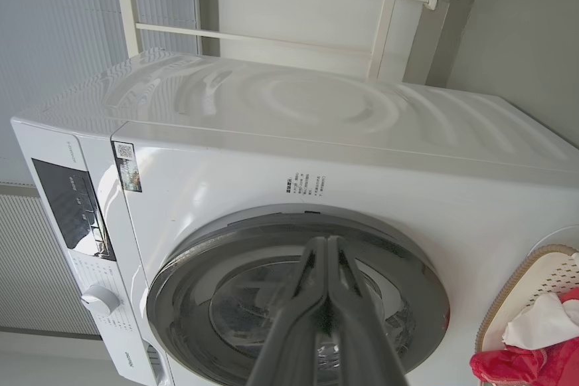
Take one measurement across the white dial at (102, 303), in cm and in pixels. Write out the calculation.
Real span ~ 5.3 cm
Edges: (88, 289), (111, 312)
Span in the image = sqrt((111 - 88)**2 + (312 - 289)**2) = 33 px
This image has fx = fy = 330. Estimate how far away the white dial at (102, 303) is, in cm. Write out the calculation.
Distance from the camera = focal length * real span / span in the image = 330 * 5.3 / 33 = 53.0 cm
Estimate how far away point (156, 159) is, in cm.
39.6
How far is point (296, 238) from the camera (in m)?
0.415
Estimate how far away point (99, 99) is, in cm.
46.8
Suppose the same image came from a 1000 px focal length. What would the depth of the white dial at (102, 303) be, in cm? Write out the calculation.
Distance from the camera = focal length * real span / span in the image = 1000 * 5.3 / 33 = 160.6 cm
